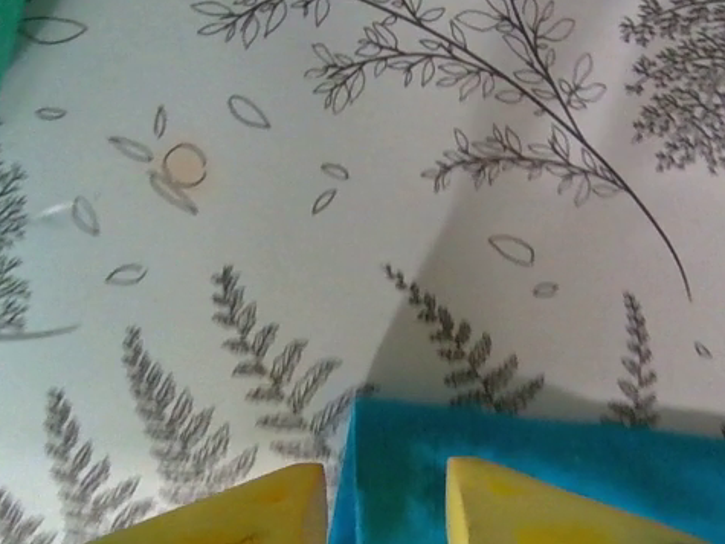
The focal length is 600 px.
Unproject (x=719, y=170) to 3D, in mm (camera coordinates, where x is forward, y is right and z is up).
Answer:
(103, 63, 18)

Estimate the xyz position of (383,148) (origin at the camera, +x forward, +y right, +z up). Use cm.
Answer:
(10.3, 0.4, 2.1)

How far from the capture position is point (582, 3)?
10.1 cm

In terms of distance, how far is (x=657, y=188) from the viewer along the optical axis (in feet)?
0.340

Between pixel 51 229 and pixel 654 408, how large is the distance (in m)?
0.112

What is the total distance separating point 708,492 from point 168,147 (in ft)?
0.363

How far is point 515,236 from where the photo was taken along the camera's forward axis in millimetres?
104

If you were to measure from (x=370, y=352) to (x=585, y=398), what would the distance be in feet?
0.131

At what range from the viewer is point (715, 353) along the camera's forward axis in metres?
0.106

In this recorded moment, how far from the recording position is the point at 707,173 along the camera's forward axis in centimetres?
10.3

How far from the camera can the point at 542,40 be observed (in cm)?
10.2

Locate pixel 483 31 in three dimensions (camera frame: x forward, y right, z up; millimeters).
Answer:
(102, 21, 41)

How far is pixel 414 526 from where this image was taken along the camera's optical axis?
9.9 cm

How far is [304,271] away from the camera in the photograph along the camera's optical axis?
105 millimetres

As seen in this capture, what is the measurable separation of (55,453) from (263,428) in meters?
0.038

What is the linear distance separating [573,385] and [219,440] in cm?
6.4

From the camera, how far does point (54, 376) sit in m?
0.106
